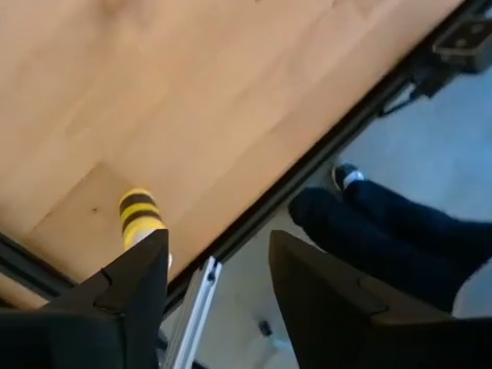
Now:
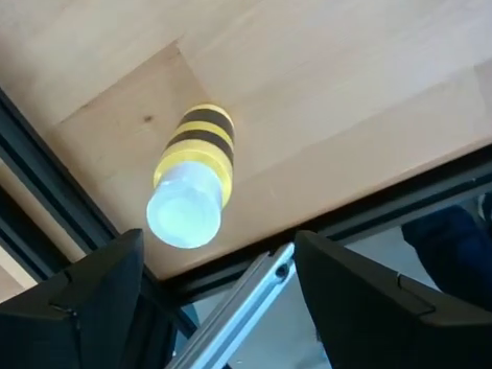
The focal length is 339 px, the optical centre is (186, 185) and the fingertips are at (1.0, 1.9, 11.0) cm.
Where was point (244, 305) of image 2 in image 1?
[194, 311]
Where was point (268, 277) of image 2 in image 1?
[204, 284]
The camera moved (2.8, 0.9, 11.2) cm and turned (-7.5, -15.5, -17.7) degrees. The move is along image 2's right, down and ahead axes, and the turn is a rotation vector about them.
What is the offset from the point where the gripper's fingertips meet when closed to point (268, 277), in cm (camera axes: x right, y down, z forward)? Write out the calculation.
Match in image 1: (204, 284)
Lens distortion: small
With the camera's turn undone = (204, 284) rotated by (7.5, 15.5, 17.7) degrees = (271, 256)
Shift in y = 256 − 277 = -21 px
Pixels from centre = 256 − 185 = 71 px
Depth = (focal length × move down − pixels from centre × move ahead) / shift = (339 × 0.9 − 71 × 11.2) / (-21) = (305.1 − 795.2) / (-21) = -490.1 / (-21) = 23.3 cm
Right of the camera = (x − centre x) × depth / focal length = (268 − 186) × 23.3 / 339 = 5.6 cm
Down from the camera = (y − centre y) × depth / focal length = (277 − 185) × 23.3 / 339 = 6.3 cm
Offset = (right, down, depth) − fingertips = (5.6, 6.3, 23.3) − (1.0, 1.9, 11.0) = (4.6, 4.4, 12.3) cm
If I closed now, would that point be between the fingertips? no
